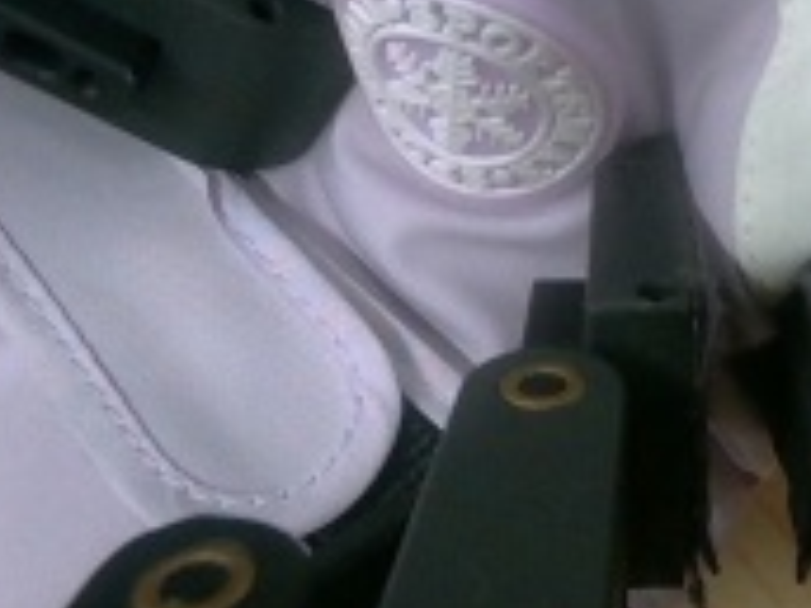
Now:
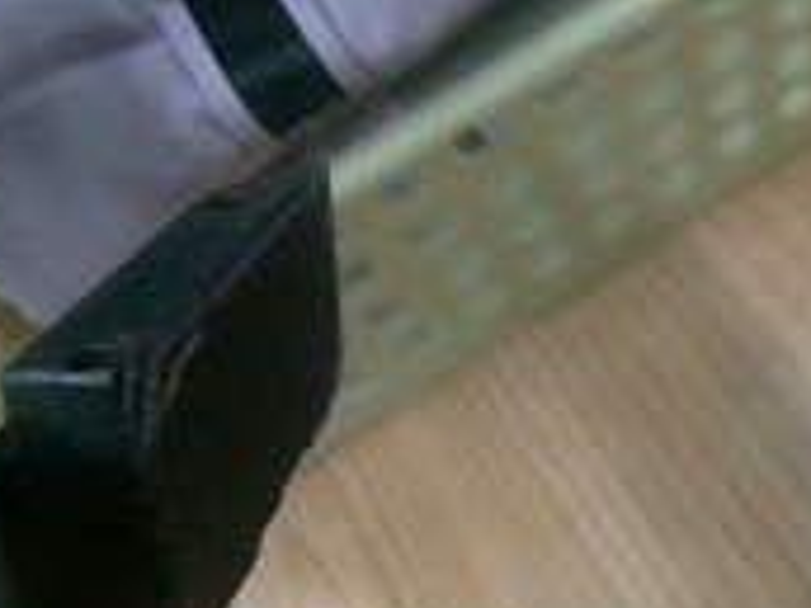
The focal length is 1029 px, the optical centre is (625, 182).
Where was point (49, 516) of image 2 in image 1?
on the gripper
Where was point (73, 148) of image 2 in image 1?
out of view
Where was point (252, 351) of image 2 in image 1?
on the gripper
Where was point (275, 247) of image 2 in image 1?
on the gripper
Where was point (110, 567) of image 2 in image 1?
on the gripper
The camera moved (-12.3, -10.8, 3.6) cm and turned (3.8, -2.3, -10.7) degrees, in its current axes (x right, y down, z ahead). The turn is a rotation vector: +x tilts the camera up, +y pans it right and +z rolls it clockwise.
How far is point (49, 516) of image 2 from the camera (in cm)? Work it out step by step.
Same point in image 1: it moves with the camera, so can't triangulate
Depth by eye ~ 6.2 cm
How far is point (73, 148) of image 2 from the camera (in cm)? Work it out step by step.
Same point in image 1: out of view, so can't triangulate
Depth by eye ~ 18.9 cm
